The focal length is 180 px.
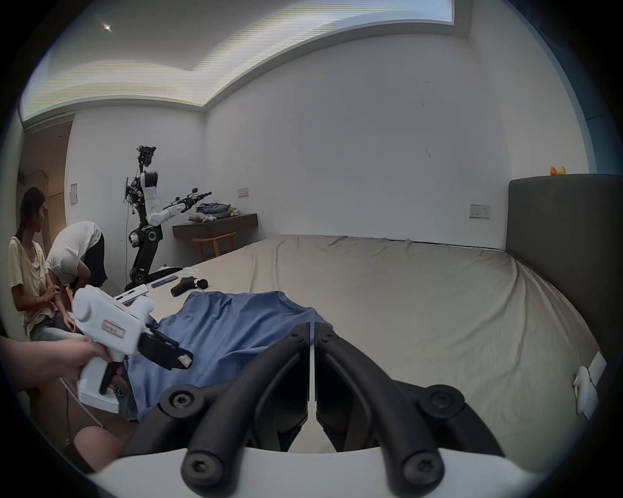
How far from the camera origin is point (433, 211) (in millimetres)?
1098

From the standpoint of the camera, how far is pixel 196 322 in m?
0.466

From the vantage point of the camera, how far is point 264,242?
149.7 cm

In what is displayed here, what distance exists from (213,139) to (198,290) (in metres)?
2.173

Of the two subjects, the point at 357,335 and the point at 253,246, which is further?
the point at 253,246

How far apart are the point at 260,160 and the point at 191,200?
30.72 inches

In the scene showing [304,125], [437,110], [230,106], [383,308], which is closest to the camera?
[383,308]

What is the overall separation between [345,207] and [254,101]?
154.6cm

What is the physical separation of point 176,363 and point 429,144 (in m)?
1.589

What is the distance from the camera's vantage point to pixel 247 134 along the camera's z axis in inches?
65.54

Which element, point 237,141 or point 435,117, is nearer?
point 435,117

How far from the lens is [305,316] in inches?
19.28

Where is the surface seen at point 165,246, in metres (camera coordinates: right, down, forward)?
(-1.770, -0.040, 1.794)

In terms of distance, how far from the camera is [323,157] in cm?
137.8

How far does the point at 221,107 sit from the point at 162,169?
1.098m

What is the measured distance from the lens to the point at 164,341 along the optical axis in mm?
214

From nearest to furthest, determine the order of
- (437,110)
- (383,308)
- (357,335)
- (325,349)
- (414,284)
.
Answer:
(325,349), (357,335), (383,308), (414,284), (437,110)

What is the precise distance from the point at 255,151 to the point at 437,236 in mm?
1824

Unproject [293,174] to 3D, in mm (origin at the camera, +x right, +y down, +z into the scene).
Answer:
(-157, -668, 1547)

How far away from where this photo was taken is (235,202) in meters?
1.999

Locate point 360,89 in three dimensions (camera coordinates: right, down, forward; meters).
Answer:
(0.390, -1.254, 1.054)

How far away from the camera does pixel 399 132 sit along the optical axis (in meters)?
1.051
